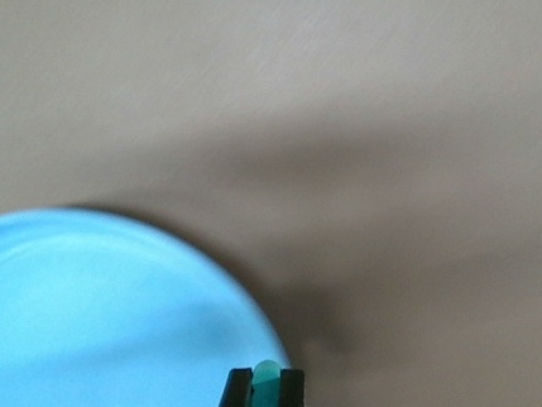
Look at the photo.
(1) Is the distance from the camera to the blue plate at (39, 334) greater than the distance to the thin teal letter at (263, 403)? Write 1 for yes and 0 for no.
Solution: 1
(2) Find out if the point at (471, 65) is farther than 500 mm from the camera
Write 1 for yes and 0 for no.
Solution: 0
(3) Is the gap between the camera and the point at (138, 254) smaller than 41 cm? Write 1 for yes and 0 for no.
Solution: 1
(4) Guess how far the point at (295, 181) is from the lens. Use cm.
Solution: Approximately 22.4 cm.
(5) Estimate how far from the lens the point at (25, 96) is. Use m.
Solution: Roughly 0.222 m.
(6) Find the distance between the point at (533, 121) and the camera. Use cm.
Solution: 21.4 cm.
